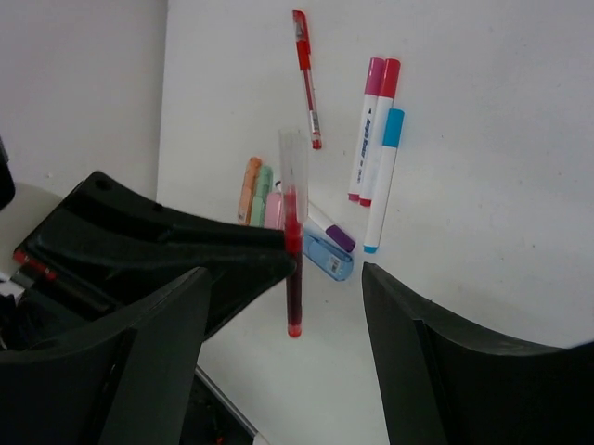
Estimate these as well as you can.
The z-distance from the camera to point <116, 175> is 66.6 cm.
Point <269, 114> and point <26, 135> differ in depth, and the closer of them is point <269, 114>.
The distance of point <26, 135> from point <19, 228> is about 50.4 cm.
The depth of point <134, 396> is 8.1 cm.
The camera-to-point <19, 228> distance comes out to 18.2 cm.
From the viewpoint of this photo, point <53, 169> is 60.3 cm away.
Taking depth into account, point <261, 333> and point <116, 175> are 42.0 cm apart.
